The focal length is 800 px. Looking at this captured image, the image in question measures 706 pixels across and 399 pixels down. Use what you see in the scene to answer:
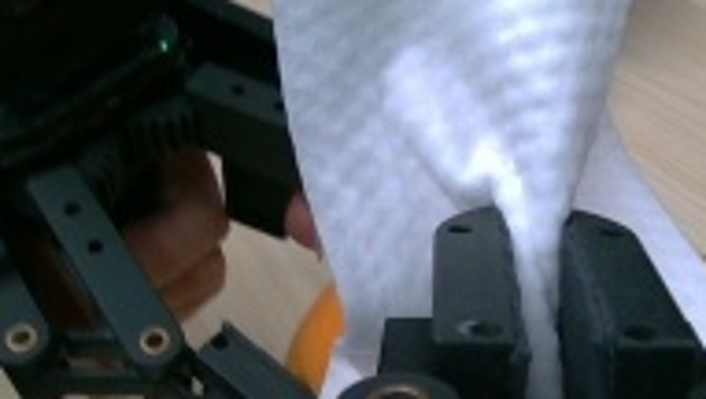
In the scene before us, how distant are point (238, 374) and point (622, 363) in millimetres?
89

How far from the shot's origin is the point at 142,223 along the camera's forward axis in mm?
215

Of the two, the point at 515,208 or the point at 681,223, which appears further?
the point at 681,223

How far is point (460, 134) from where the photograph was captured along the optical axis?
4.33 inches

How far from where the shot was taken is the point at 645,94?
15.98 inches

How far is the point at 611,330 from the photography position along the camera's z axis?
74 mm

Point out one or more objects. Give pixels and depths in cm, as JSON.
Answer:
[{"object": "wipe", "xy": [460, 49], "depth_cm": 10.9}]

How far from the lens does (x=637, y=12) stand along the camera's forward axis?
0.469m

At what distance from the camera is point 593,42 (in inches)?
3.97

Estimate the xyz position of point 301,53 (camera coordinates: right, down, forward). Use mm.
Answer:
(-7, -20, 113)

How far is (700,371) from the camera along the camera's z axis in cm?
7.2

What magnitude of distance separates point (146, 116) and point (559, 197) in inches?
4.46

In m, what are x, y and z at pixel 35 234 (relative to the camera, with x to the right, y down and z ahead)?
(-0.066, 0.008, 0.176)

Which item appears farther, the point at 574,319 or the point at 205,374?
the point at 205,374

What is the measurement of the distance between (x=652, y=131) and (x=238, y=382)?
29.8 centimetres

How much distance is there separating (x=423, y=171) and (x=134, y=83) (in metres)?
0.095

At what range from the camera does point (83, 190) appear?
0.559 feet

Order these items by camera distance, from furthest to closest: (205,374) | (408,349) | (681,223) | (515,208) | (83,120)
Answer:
(681,223) > (83,120) > (205,374) > (515,208) > (408,349)
